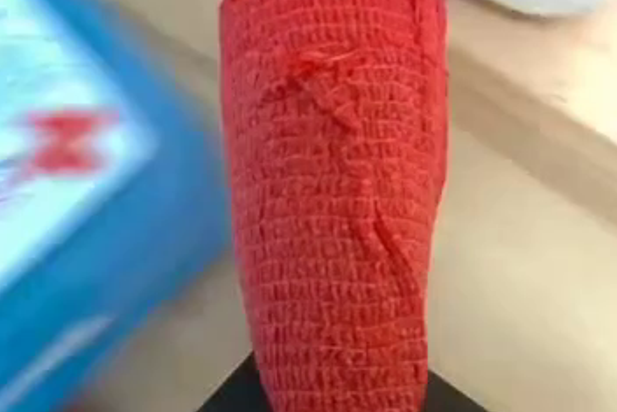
Up/down to aim the fingers at the red roll at [332, 227] (camera frame)	up
viewer distance to the red roll at [332, 227]	2.9 inches
